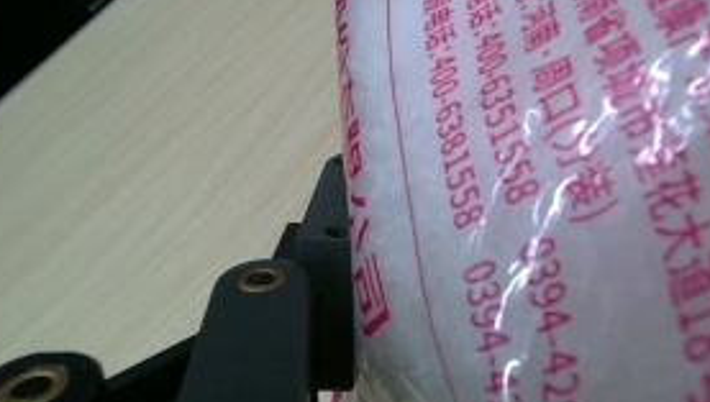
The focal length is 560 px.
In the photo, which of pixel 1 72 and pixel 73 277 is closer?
pixel 73 277

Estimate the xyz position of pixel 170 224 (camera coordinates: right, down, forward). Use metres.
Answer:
(-0.080, 0.010, 0.254)

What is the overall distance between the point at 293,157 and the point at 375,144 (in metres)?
0.176

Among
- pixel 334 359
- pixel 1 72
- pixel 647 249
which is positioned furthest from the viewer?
pixel 1 72

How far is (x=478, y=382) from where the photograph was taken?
5.0cm

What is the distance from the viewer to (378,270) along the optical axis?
0.059 meters

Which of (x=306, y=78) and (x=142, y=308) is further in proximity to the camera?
(x=306, y=78)

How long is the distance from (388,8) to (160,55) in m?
0.310

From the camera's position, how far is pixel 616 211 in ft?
0.144

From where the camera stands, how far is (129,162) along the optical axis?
29.8cm

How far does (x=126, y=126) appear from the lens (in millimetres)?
320

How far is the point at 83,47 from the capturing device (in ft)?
1.350

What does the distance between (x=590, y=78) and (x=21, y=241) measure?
0.328m

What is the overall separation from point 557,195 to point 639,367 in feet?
0.051

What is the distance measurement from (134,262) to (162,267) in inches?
0.75

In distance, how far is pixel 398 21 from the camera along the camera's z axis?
0.066 m

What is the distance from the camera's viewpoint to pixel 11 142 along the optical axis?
15.12 inches

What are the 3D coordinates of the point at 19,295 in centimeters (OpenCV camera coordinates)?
(-15.9, 4.5, 28.5)

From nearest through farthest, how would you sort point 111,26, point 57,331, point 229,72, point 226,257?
point 226,257 → point 57,331 → point 229,72 → point 111,26

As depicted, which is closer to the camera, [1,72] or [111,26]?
[111,26]

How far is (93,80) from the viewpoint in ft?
1.223

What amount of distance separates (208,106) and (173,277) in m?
0.096

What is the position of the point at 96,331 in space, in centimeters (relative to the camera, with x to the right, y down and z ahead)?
(-10.5, 5.4, 24.2)
